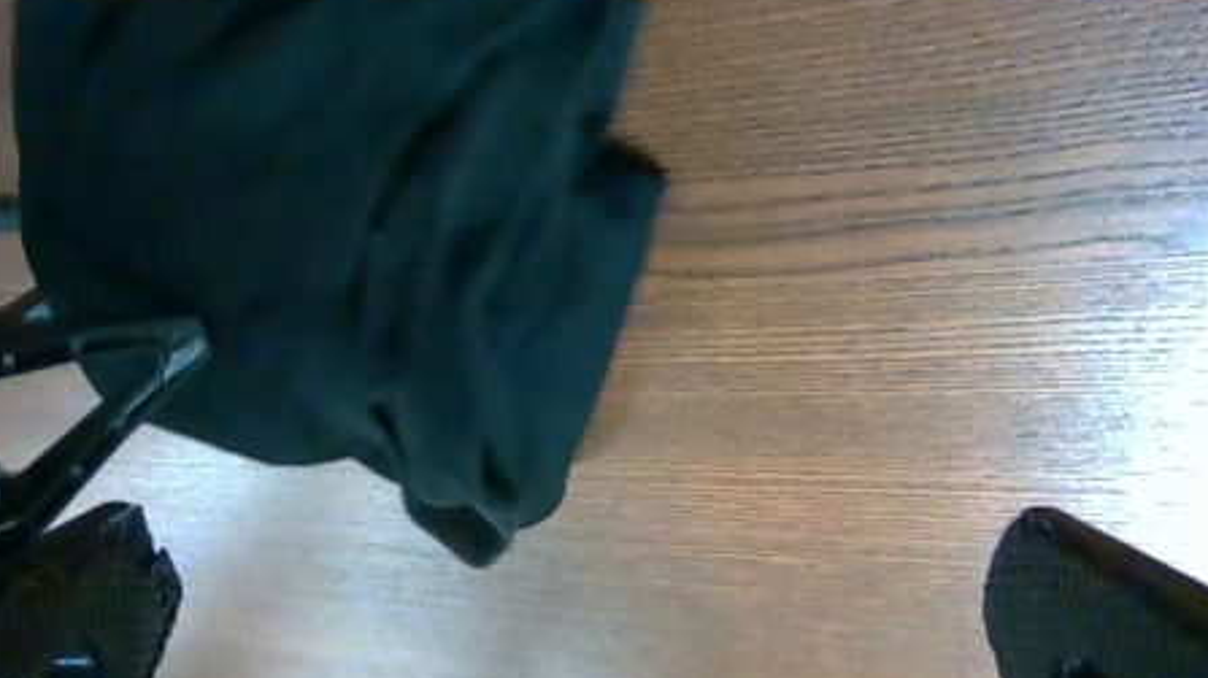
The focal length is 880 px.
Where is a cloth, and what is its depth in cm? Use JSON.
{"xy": [322, 168], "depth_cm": 24.3}
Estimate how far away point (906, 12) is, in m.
0.204
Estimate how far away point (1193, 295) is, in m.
0.212
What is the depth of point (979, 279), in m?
0.226
